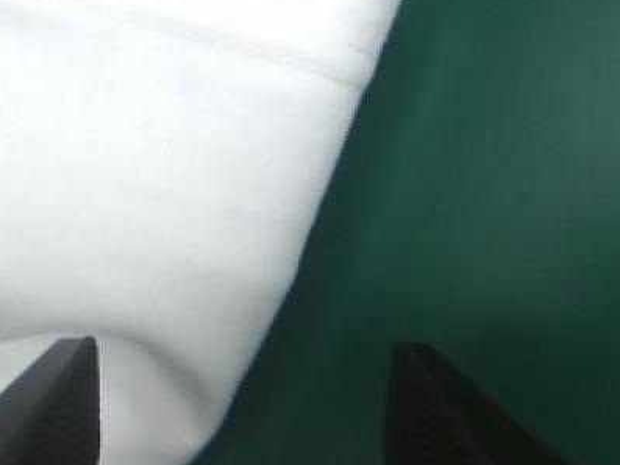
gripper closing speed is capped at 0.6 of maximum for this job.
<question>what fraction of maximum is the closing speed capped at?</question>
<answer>0.6 of maximum</answer>
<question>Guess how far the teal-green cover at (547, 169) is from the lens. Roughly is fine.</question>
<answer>The teal-green cover at (547, 169) sits about 15 cm away.</answer>
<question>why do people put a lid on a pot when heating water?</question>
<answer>the lid traps heat and steam, so the water boils faster and uses less energy.</answer>
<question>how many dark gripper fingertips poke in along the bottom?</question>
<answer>two of them</answer>
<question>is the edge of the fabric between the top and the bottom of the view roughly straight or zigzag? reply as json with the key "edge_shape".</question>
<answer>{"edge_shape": "roughly straight"}</answer>
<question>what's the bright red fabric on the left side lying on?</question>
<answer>the fabric on the left is actually white, and it's lying on a dark green surface.</answer>
